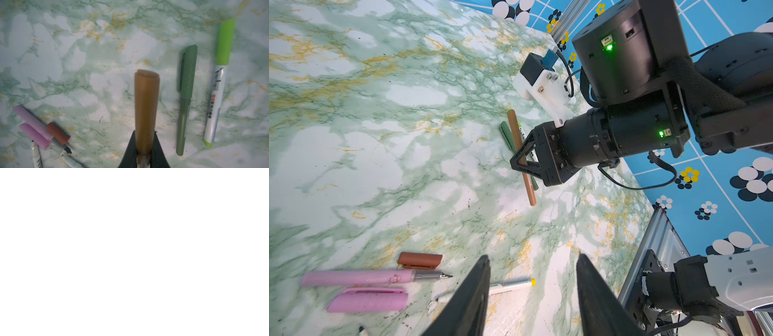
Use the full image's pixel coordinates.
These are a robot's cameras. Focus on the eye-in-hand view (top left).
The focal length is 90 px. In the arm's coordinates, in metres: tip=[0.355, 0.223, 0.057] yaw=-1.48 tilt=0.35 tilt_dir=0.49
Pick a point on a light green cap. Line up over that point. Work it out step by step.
Light green cap: pixel (225, 43)
Going straight down, the gripper lands at: (141, 135)
Offset right in the image ≈ 0.085 m
Offset up in the image ≈ 0.087 m
Image right, in the arm's axes = (cos(yaw), sin(yaw)) = (cos(-1.48), sin(-1.48)) = (0.091, -0.996)
Image up, in the arm's axes = (-sin(yaw), cos(yaw)) = (0.996, 0.091)
Move = offset right × image right + offset up × image up = 0.085 × (0.091, -0.996) + 0.087 × (0.996, 0.091) = (0.094, -0.077) m
New position = tip + move = (0.355, 0.223) + (0.094, -0.077) = (0.449, 0.146) m
Distance to move = √(0.094² + (-0.077)²) = 0.122 m
Lined up before the move (within 0.02 m)? 0.122 ≥ 0.02, so no
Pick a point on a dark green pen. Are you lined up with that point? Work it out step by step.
Dark green pen: pixel (187, 94)
Going straight down, the gripper lands at: (141, 135)
Offset right in the image ≈ 0.051 m
Offset up in the image ≈ 0.032 m
Image right, in the arm's axes = (cos(yaw), sin(yaw)) = (cos(-1.48), sin(-1.48)) = (0.091, -0.996)
Image up, in the arm's axes = (-sin(yaw), cos(yaw)) = (0.996, 0.091)
Move = offset right × image right + offset up × image up = 0.051 × (0.091, -0.996) + 0.032 × (0.996, 0.091) = (0.037, -0.048) m
New position = tip + move = (0.355, 0.223) + (0.037, -0.048) = (0.392, 0.175) m
Distance to move = √(0.037² + (-0.048)²) = 0.061 m
Lined up (within 0.02 m)? 0.061 ≥ 0.02, so no
